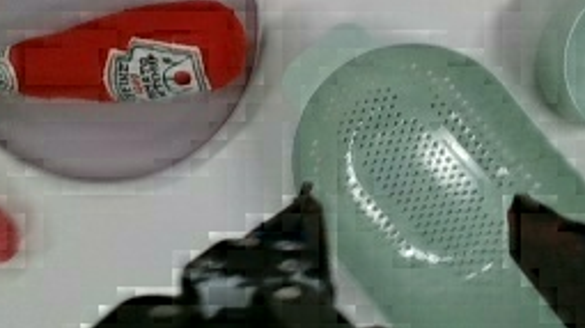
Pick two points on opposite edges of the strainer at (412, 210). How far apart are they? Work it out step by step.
Physical span: about 17.4 cm
Edge pixels: (344, 265), (529, 118)
Span in the image = sqrt((529 - 344)^2 + (265 - 118)^2) = 236 px
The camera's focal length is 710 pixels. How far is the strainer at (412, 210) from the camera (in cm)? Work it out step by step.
Distance = focal length * physical span / span in the image = 710 * 17.4 / 236 = 52.3 cm
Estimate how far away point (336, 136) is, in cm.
53.5
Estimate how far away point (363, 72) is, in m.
0.532
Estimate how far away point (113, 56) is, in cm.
50.9
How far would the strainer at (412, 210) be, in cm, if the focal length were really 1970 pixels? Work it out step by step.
Distance = focal length * physical span / span in the image = 1970 * 17.4 / 236 = 145.2 cm
